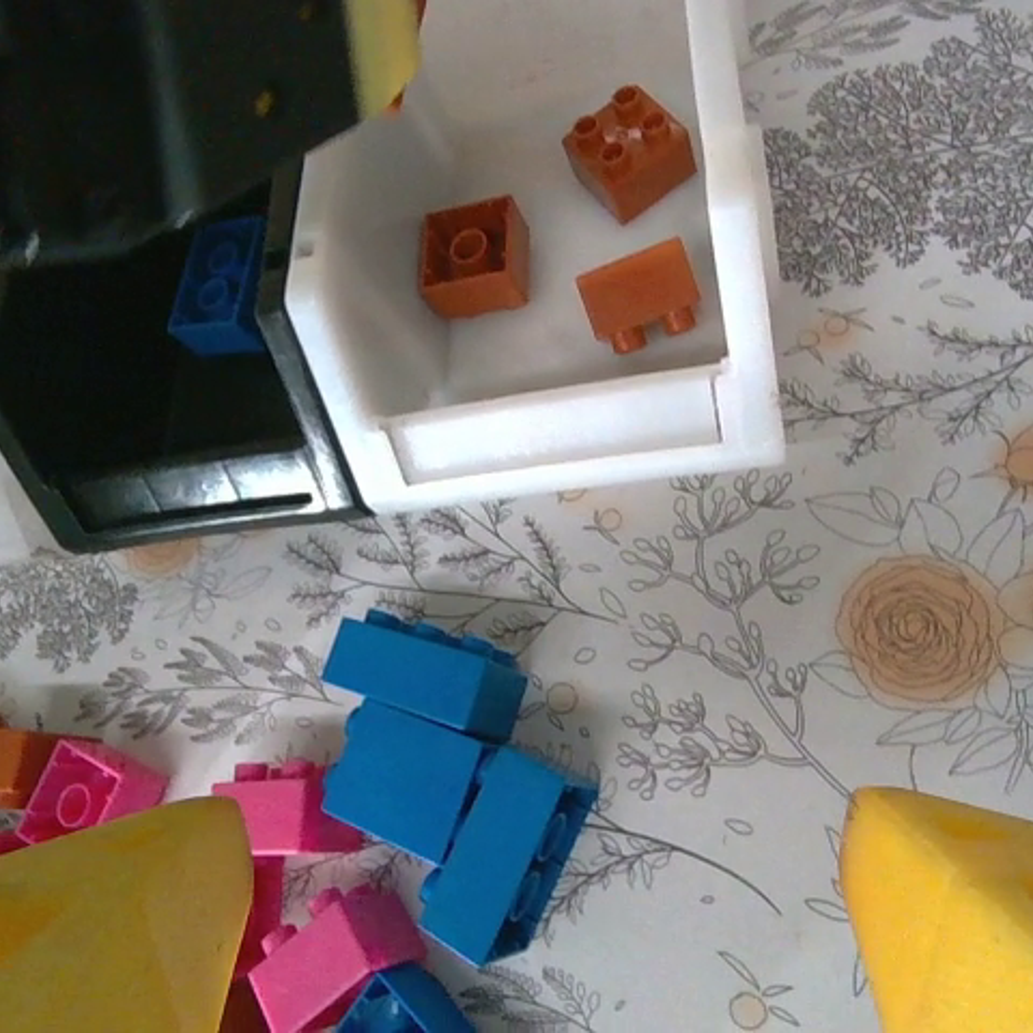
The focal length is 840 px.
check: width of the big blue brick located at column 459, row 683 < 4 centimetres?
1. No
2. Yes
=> 2. Yes
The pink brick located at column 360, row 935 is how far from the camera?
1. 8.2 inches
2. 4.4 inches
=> 1. 8.2 inches
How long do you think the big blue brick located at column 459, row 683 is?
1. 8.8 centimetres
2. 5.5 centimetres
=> 2. 5.5 centimetres
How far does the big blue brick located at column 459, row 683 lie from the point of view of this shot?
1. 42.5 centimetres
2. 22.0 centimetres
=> 2. 22.0 centimetres
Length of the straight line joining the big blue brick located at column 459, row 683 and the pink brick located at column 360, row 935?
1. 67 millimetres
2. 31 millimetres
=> 1. 67 millimetres
